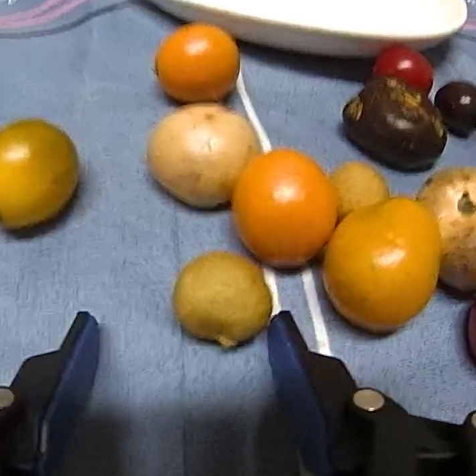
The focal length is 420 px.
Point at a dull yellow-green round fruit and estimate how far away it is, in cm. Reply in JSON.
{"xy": [221, 299], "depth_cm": 11.1}
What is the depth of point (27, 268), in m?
0.139
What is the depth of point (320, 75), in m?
0.203
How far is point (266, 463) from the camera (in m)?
0.096
